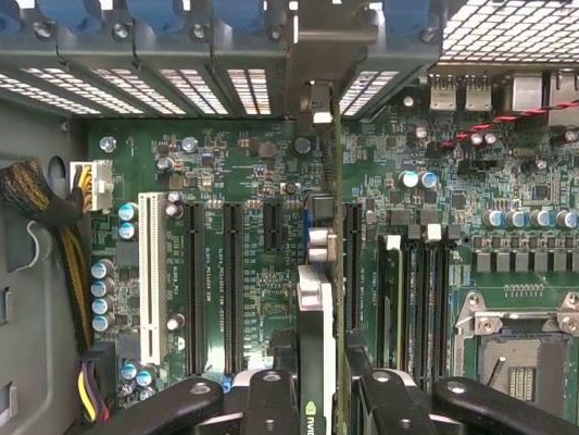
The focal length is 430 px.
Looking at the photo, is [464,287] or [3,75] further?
[464,287]

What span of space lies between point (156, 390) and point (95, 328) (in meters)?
0.046

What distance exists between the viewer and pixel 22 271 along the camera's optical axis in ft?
0.587

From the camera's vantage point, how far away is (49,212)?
159mm

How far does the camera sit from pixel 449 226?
0.210m

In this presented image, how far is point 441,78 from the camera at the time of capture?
0.676 feet

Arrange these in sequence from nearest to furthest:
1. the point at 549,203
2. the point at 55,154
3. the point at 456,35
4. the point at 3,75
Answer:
the point at 3,75, the point at 456,35, the point at 55,154, the point at 549,203

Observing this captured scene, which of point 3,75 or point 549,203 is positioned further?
point 549,203

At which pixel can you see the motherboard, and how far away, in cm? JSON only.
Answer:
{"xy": [247, 157], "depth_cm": 22.3}

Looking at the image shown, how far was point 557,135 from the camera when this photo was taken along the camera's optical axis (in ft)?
0.722

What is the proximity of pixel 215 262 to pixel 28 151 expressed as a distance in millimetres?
99

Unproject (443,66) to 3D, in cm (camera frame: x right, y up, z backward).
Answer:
(7.1, 6.9, -19.1)

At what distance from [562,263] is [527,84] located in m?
0.098

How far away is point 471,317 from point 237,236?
133mm

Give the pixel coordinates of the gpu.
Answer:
(318,299)

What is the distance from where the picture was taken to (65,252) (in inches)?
8.09

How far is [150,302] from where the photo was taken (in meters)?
0.216

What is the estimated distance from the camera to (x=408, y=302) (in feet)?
0.745

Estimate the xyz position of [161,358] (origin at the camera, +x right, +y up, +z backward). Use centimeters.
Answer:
(-6.5, -7.1, -22.0)
